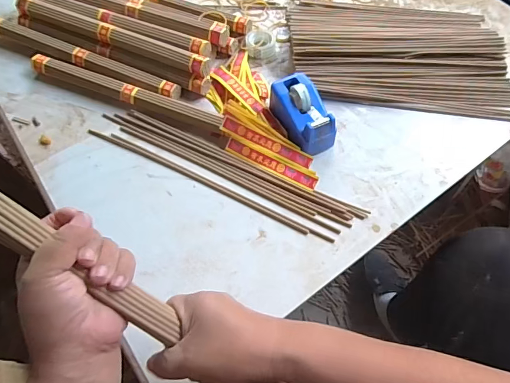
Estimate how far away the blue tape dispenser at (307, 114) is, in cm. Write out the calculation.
Edge pixels: (279, 80), (324, 152)
Physical size: about 11.1 cm
Size in pixels = sqrt((324 - 279)^2 + (152 - 80)^2) = 85 px
Focal length: about 390 px
Depth = focal length * physical size / size in pixels = 390 * 11.1 / 85 = 50.9 cm
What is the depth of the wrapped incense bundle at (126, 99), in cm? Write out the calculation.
Edge pixels: (31, 64), (221, 128)
Physical size: about 27.5 cm
Size in pixels = sqrt((221 - 31)^2 + (128 - 64)^2) = 200 px
Depth = focal length * physical size / size in pixels = 390 * 27.5 / 200 = 53.6 cm
